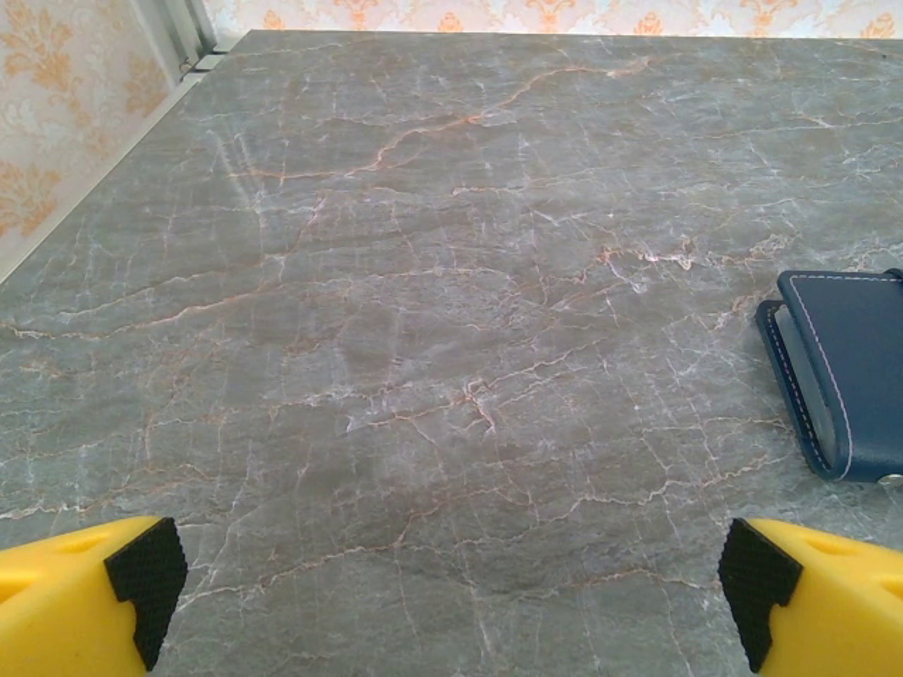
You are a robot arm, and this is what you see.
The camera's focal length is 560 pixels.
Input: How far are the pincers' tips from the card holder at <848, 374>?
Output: The gap between the jaw tips and the card holder at <848, 374> is about 0.144 metres.
